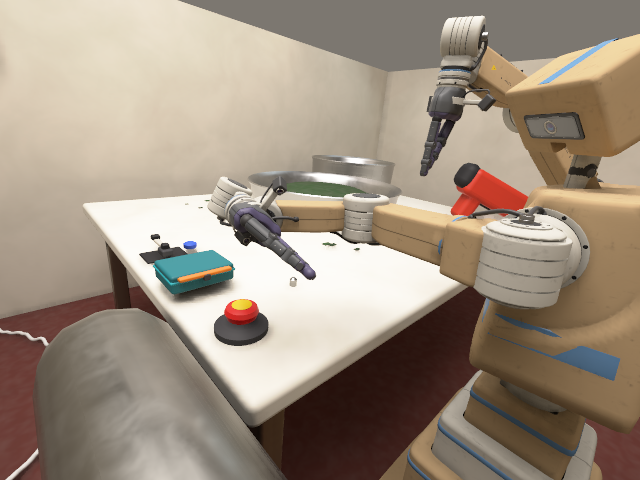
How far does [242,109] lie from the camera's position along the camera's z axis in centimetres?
240.1

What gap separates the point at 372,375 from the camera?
5.259 ft

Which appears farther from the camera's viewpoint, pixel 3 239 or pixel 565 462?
pixel 3 239

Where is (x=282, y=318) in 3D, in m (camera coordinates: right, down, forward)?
(-0.092, 0.192, 0.761)

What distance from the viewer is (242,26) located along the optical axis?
2221 mm

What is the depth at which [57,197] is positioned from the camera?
179.3cm

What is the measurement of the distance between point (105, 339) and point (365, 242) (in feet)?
1.673

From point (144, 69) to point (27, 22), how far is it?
522mm

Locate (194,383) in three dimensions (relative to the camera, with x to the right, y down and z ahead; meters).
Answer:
(-0.205, 0.234, 0.507)

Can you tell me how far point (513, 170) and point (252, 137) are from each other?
2.258 m

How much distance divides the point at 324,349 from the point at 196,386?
266mm

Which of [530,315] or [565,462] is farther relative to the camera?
[565,462]

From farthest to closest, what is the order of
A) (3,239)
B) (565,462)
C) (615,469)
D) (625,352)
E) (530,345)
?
(3,239), (615,469), (565,462), (530,345), (625,352)

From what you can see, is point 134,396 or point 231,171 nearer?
point 134,396

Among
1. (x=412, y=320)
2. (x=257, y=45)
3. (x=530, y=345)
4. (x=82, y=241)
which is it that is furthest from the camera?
(x=257, y=45)

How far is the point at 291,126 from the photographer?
2.757 meters

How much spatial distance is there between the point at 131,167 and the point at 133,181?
0.296 ft

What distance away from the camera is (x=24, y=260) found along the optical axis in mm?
1774

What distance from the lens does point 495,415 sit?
630 millimetres

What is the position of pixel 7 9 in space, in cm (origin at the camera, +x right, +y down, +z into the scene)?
(-147.4, -108.7, 146.6)

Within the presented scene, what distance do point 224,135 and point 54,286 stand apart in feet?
4.855

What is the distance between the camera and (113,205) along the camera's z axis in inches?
62.10

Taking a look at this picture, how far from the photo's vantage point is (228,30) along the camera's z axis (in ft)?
7.100
